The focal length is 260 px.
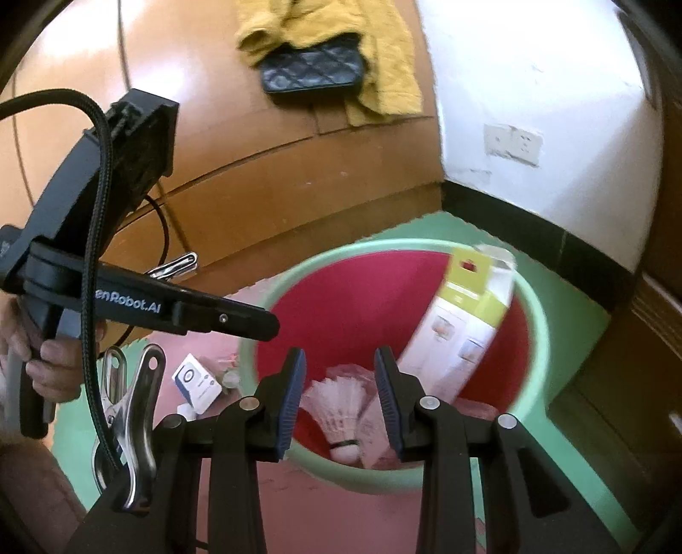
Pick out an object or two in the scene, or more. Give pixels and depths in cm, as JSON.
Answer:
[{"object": "black purse", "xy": [311, 68], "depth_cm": 38.6}, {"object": "white shuttlecock", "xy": [341, 409], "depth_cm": 22.7}]

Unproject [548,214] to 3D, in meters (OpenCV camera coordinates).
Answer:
(0.513, -0.176, 0.479)

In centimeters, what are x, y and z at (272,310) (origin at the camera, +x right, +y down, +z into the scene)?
(-6.2, 2.2, 23.5)

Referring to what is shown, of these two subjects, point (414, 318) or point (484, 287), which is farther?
point (414, 318)

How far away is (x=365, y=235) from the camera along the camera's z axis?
2.646 ft

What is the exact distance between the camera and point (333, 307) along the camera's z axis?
29.8 centimetres

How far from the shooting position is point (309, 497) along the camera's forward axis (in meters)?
0.283

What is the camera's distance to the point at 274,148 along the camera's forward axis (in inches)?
21.32

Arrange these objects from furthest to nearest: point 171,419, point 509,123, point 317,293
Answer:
point 509,123, point 317,293, point 171,419

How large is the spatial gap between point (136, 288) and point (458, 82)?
83.3 cm

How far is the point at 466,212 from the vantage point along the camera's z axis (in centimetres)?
76.7

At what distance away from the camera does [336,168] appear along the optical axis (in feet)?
2.052

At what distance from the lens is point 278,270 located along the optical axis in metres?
0.747

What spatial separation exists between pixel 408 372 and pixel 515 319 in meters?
0.100

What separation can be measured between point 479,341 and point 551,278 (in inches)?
20.87

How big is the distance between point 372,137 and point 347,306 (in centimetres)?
52.5

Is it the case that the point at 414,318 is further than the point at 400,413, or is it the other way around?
the point at 414,318

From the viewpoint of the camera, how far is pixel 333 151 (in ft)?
1.956
